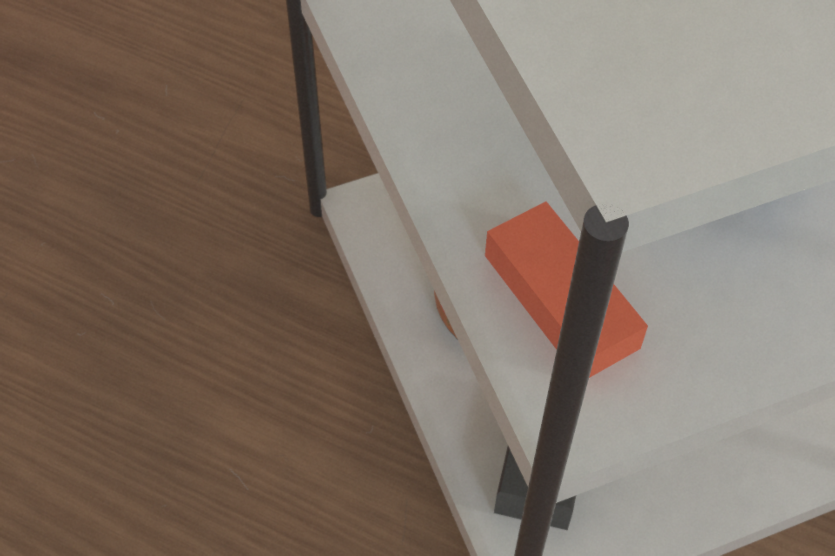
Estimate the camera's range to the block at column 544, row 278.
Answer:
403 millimetres
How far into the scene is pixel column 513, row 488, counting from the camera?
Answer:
509 millimetres
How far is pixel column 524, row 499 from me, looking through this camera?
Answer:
507 millimetres
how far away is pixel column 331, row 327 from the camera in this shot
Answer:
591 millimetres
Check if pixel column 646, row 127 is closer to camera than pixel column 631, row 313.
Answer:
yes
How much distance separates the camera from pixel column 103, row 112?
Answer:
659 millimetres
